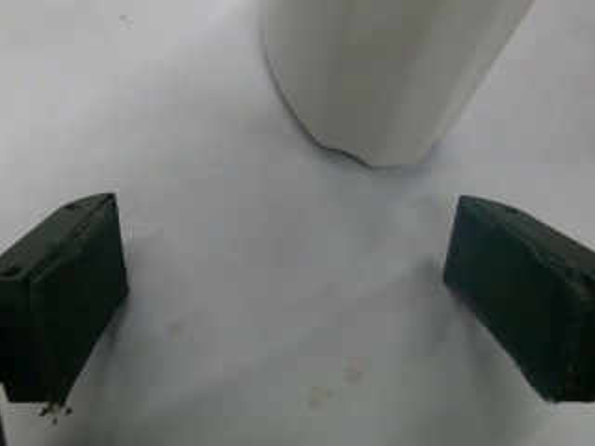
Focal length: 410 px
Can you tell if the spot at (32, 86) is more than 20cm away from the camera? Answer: no
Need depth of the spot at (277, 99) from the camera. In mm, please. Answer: roughly 130mm
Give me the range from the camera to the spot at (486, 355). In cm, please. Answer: roughly 10.1cm
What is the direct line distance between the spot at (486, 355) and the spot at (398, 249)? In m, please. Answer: roughly 0.032m
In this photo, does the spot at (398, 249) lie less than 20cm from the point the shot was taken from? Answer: yes
